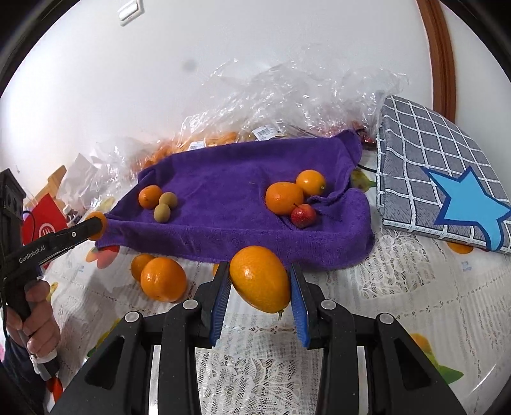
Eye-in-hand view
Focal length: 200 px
How much jaw opening does the red cherry-like fruit located at column 304, row 214 require?
(1) 1.1 cm
(2) 2.4 cm
=> 2
What's the camera's distance to the towel located at column 220, row 215?
(1) 23.5 cm
(2) 40.4 cm
(3) 13.7 cm
(4) 69.3 cm
=> 1
